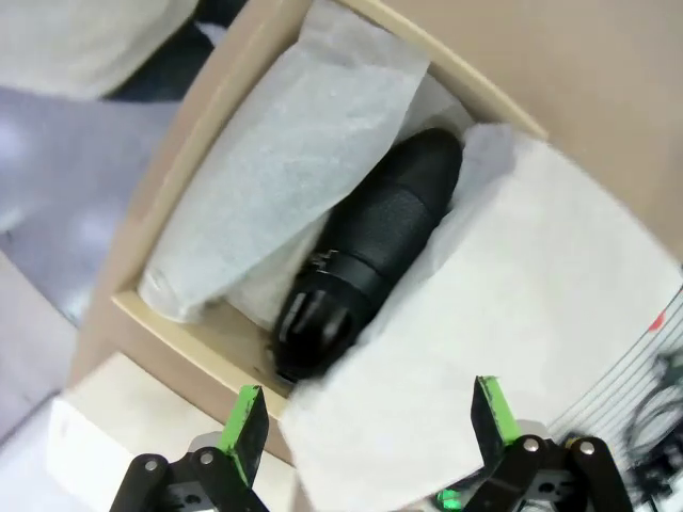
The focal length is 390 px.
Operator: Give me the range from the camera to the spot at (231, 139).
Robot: That's 0.266 m.
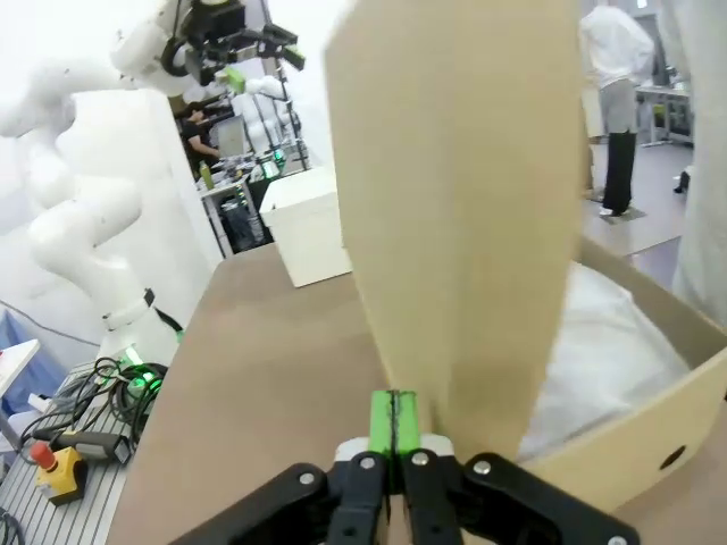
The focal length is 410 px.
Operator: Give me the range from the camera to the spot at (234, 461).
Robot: That's 0.350 m.
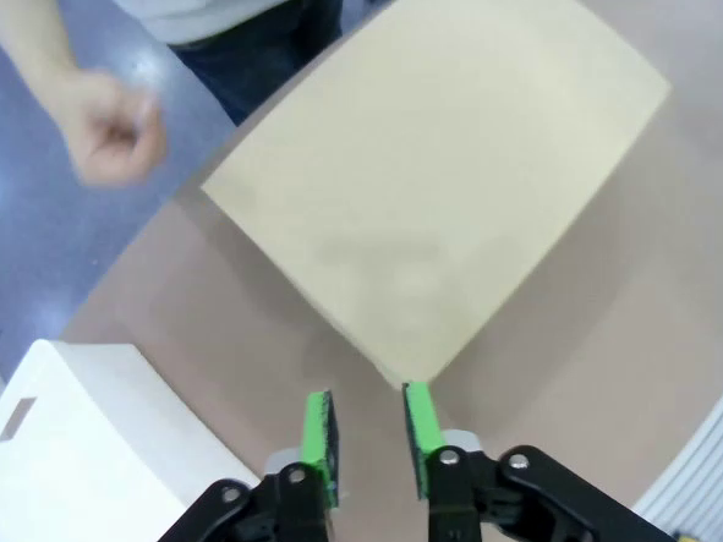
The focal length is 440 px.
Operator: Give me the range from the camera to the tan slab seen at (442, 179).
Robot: That's 0.292 m.
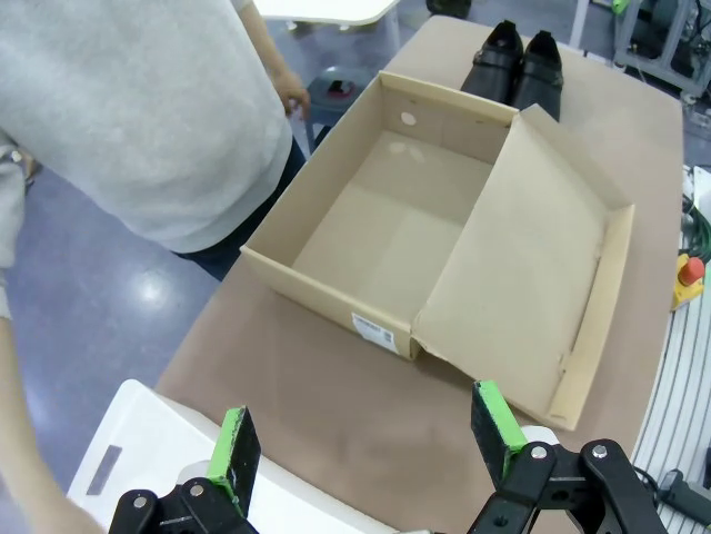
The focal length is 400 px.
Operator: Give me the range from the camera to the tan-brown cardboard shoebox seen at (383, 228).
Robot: That's 0.543 m.
